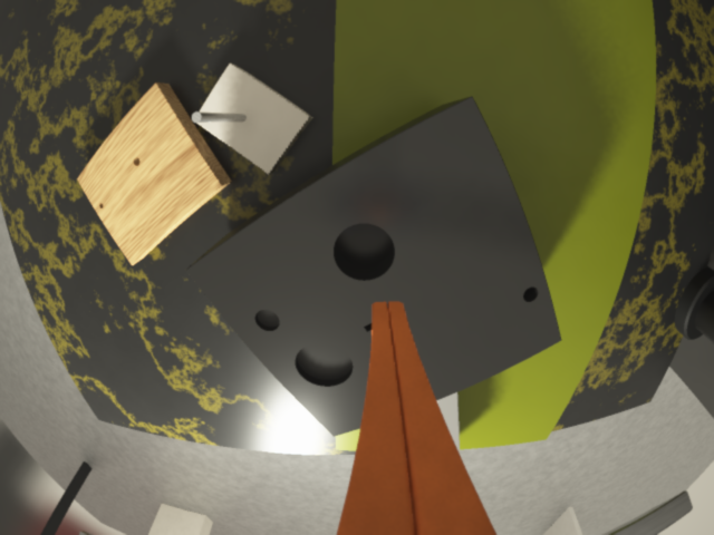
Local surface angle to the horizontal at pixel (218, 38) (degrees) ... 0
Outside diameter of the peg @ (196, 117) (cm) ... 0.5
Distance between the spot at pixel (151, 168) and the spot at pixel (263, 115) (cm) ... 9.5
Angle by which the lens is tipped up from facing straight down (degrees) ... 24
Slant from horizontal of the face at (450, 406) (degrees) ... 0
